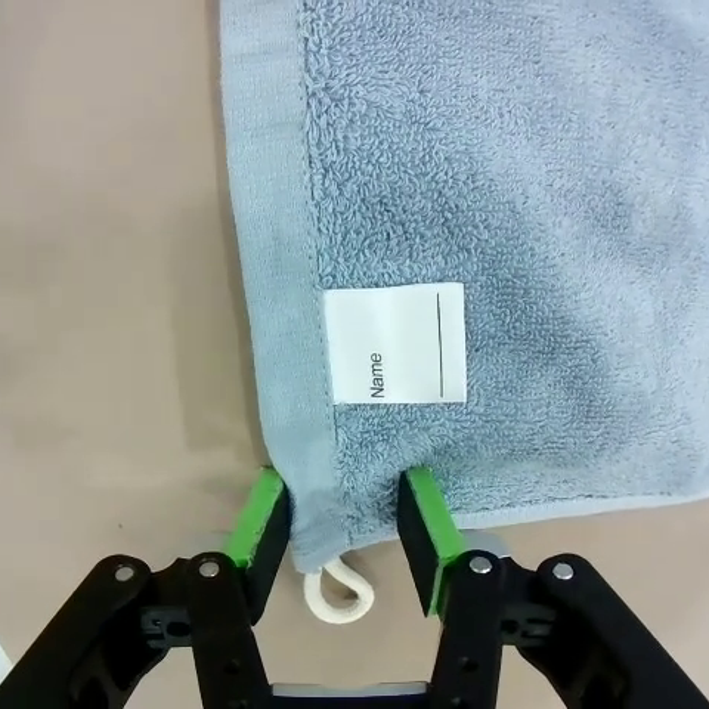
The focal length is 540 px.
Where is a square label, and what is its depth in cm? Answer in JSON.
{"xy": [395, 343], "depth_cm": 13.4}
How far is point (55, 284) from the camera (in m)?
0.125
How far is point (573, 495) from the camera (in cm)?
15.6
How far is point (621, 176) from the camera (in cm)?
11.7
